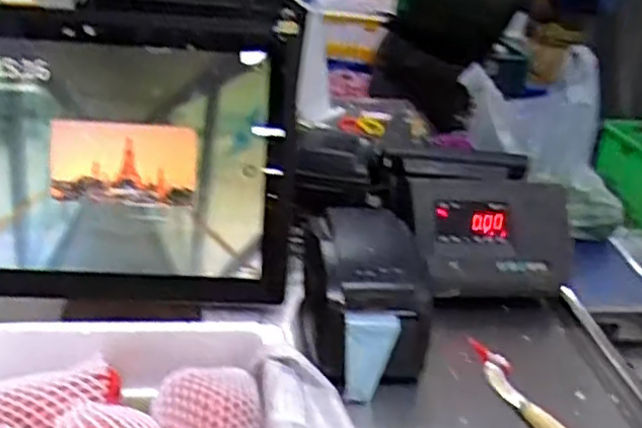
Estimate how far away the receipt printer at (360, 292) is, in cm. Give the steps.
Opposite edges: (364, 206), (364, 402)
Physical size: about 25.7 cm
Apparent size = 402 - 206 = 196 px
Focal length: about 700 px
Distance = focal length * physical size / apparent size = 700 * 25.7 / 196 = 91.8 cm
